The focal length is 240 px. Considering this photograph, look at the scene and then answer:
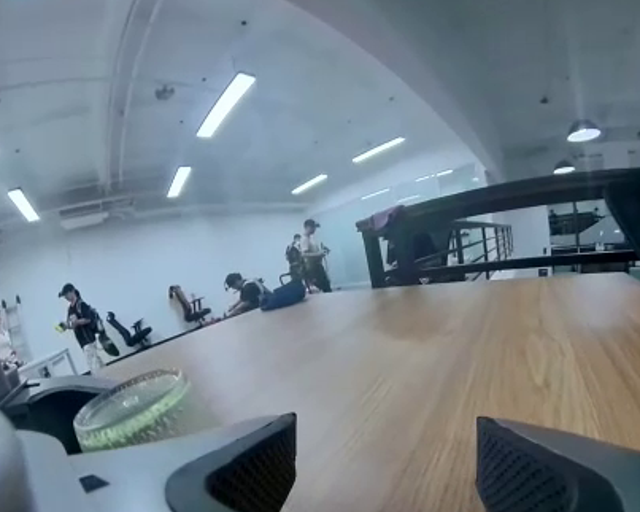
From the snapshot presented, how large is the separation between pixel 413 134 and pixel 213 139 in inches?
147.73

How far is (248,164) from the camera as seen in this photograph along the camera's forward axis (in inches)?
205.31

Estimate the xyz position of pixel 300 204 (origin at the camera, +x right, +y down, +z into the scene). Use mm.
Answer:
(-517, -1358, 6556)

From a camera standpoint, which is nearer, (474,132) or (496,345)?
(496,345)

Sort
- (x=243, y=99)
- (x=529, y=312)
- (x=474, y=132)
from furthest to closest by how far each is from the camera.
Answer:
(x=243, y=99) > (x=474, y=132) > (x=529, y=312)

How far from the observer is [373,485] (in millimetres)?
100

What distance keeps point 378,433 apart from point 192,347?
63.3 centimetres

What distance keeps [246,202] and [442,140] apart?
4563 mm

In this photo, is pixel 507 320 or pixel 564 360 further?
pixel 507 320

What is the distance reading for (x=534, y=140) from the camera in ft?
10.922

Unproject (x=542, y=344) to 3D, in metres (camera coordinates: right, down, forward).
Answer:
(0.244, 0.091, 0.179)

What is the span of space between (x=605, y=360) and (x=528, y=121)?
5078mm

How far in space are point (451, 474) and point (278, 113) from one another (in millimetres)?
4756

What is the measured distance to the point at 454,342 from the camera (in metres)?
0.260

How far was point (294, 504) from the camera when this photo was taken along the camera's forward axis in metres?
0.102

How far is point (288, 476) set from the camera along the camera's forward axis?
0.222ft

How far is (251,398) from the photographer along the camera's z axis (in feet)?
0.866

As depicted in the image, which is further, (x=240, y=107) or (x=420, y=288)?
(x=240, y=107)

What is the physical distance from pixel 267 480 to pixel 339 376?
0.220 m

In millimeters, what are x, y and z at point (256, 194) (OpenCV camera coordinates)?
(-1565, -1497, 6095)

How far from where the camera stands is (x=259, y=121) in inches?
161.65

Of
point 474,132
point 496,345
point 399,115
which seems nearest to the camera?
point 496,345

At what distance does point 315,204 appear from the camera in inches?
254.91
